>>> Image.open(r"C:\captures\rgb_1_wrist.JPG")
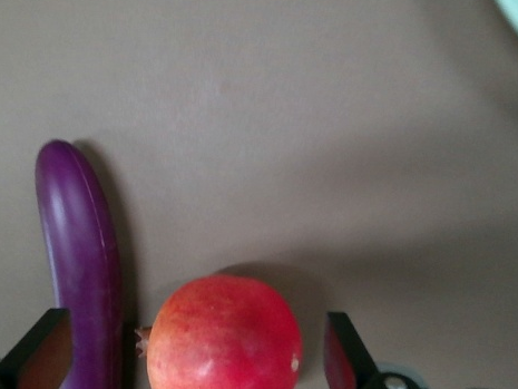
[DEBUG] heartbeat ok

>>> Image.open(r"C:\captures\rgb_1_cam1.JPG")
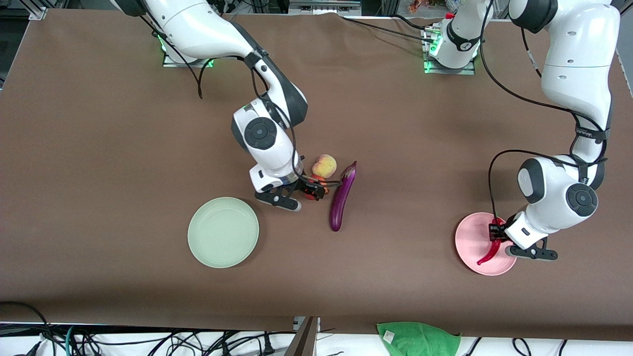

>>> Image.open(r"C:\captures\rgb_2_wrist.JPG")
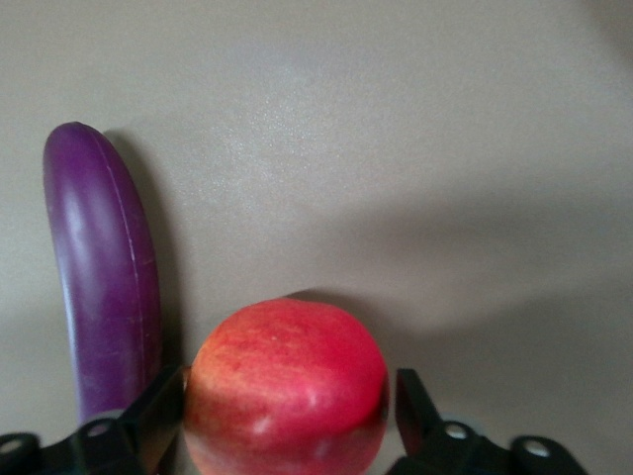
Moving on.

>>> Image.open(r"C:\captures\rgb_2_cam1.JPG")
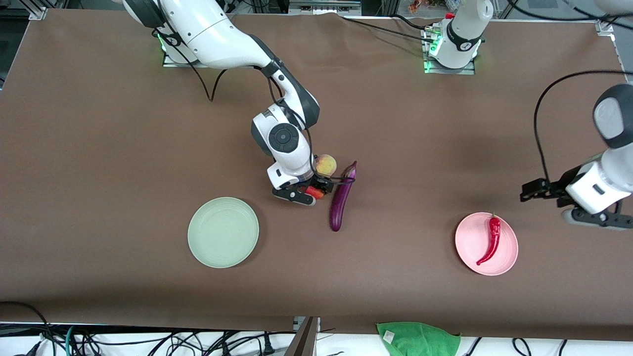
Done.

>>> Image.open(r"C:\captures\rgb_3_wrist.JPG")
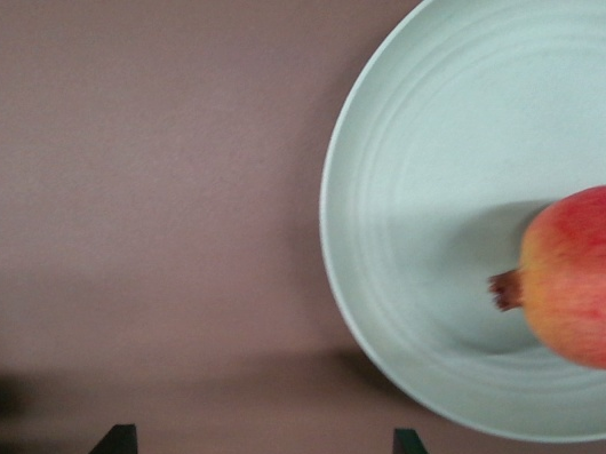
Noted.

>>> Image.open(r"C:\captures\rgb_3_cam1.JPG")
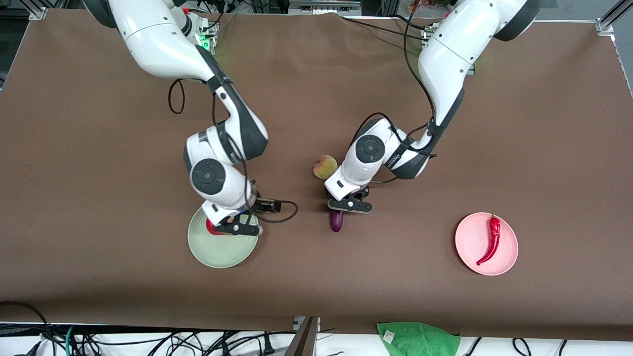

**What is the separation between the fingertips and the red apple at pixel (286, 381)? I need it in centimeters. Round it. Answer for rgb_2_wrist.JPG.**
4

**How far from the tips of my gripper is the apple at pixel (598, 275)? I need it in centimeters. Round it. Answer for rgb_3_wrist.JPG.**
14

